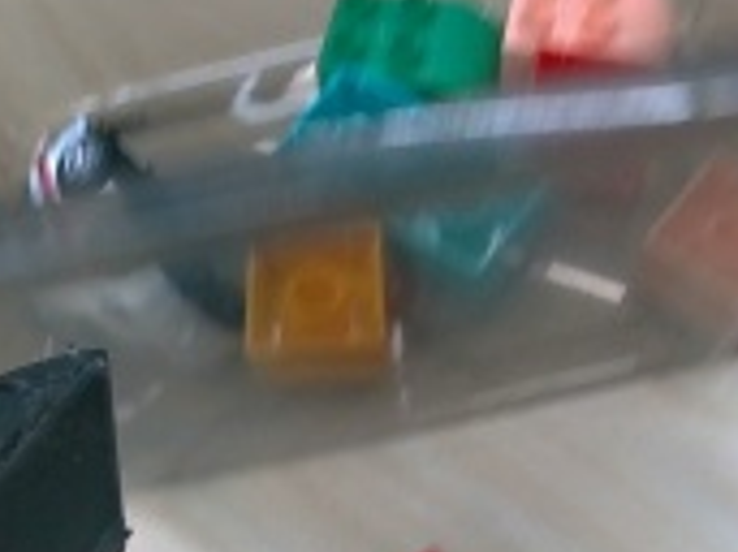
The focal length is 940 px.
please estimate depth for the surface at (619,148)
Approximately 4.3 inches.
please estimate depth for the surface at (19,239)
Approximately 4.3 inches.
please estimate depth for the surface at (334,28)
Approximately 10.3 inches.
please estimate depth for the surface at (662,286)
Approximately 7.3 inches.
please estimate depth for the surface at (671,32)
Approximately 10.5 inches.
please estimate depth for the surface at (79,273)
Approximately 4.3 inches.
